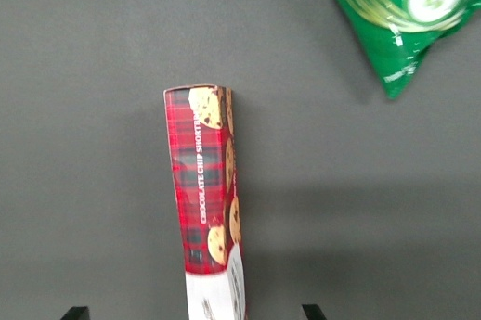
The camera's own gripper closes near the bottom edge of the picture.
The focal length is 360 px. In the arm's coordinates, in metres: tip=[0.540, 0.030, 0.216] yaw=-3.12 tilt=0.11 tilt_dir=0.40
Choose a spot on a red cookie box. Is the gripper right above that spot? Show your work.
Red cookie box: pixel (209, 234)
Where the gripper would land: (217, 227)
Offset right in the image ≈ -0.006 m
Offset up in the image ≈ -0.005 m
Image right, in the arm's axes = (cos(yaw), sin(yaw)) = (cos(-3.12), sin(-3.12)) = (-1.000, -0.022)
Image up, in the arm's axes = (-sin(yaw), cos(yaw)) = (0.022, -1.000)
Move = offset right · image right + offset up · image up = -0.006 · (-1.000, -0.022) + (-0.005) · (0.022, -1.000) = (0.006, 0.005) m
Goal = tip + move = (0.540, 0.030) + (0.006, 0.005) = (0.546, 0.035) m
Length of the move = √(0.006² + 0.005²) = 0.008 m
Lined up (within 0.02 m)? 0.008 < 0.02, so yes
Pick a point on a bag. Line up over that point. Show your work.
Bag: pixel (402, 6)
Where the gripper would land: (217, 227)
Offset right in the image ≈ 0.138 m
Offset up in the image ≈ 0.162 m
Image right, in the arm's axes = (cos(yaw), sin(yaw)) = (cos(-3.12), sin(-3.12)) = (-1.000, -0.022)
Image up, in the arm's axes = (-sin(yaw), cos(yaw)) = (0.022, -1.000)
Move = offset right · image right + offset up · image up = 0.138 · (-1.000, -0.022) + 0.162 · (0.022, -1.000) = (-0.134, -0.165) m
Goal = tip + move = (0.540, 0.030) + (-0.134, -0.165) = (0.406, -0.135) m
Length of the move = √((-0.134)² + (-0.165)²) = 0.213 m
Lined up to begin with (within 0.02 m)? 0.213 ≥ 0.02, so no
